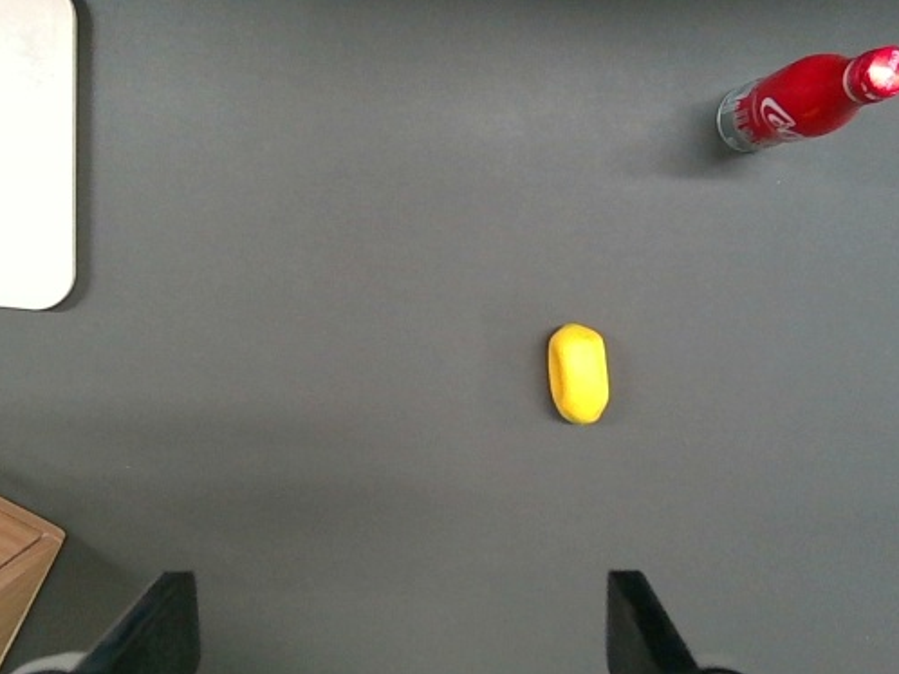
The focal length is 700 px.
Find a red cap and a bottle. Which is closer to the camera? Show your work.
Red cap: pixel (881, 73), depth ≈ 37.6 cm
Bottle: pixel (813, 96), depth ≈ 42.7 cm
Comparison: 37.6 < 42.7
Answer: red cap
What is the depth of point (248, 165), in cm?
56.4
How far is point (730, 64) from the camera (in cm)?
54.9
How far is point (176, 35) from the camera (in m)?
0.55
